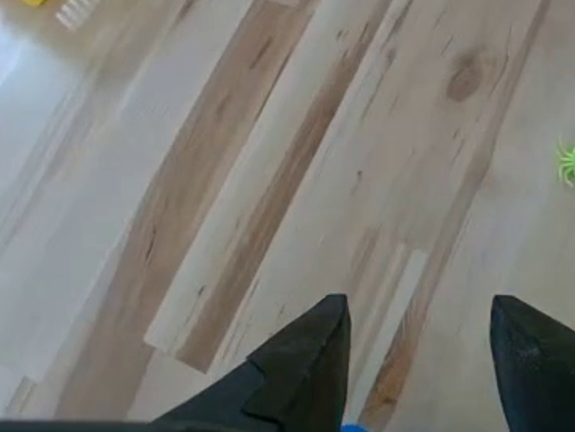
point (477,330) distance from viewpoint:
265 mm
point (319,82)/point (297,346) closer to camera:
point (297,346)
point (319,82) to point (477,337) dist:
182 mm
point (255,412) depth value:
61 mm
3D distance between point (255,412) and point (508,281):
241 mm
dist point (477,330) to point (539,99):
142 mm
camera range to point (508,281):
267 mm
